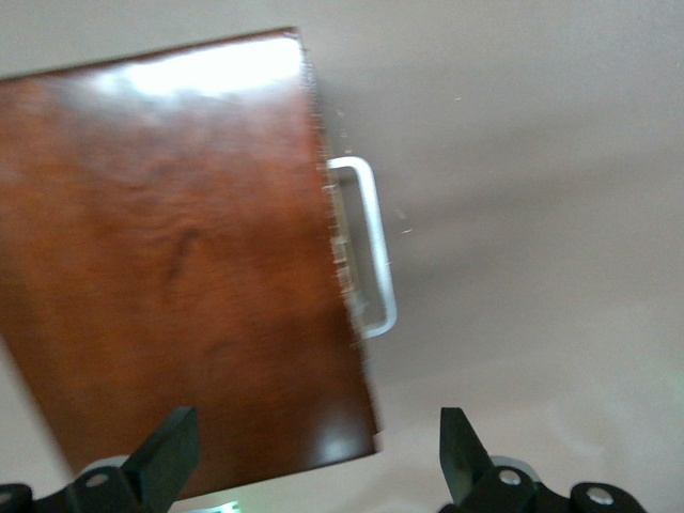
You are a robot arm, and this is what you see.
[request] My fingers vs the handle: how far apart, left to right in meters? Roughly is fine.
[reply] right by 0.03 meters
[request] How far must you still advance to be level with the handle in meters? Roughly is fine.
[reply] 0.34 meters
